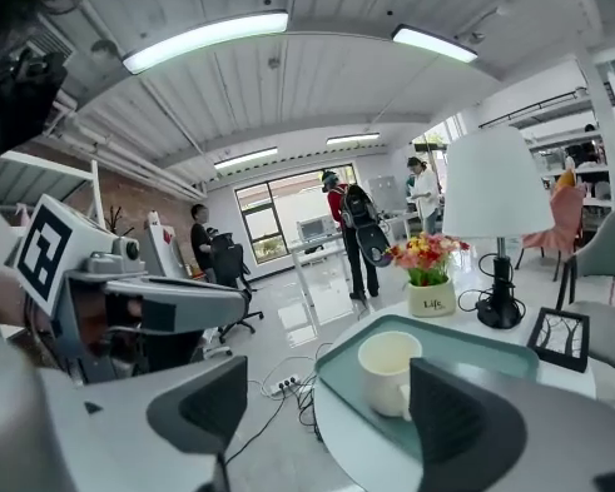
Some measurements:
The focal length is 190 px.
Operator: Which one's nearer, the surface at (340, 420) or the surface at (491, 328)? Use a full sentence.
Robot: The nearer to the camera, of the surface at (340, 420) and the surface at (491, 328), is the surface at (340, 420).
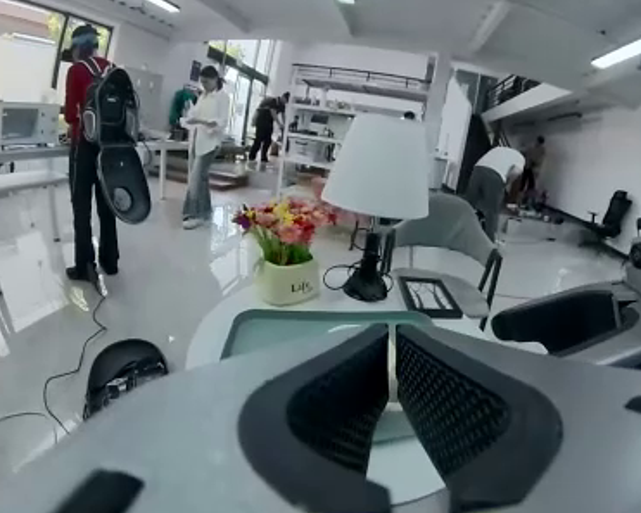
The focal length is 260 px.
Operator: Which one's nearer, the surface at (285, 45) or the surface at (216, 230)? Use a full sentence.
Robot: The nearer to the camera, of the surface at (285, 45) and the surface at (216, 230), is the surface at (216, 230).
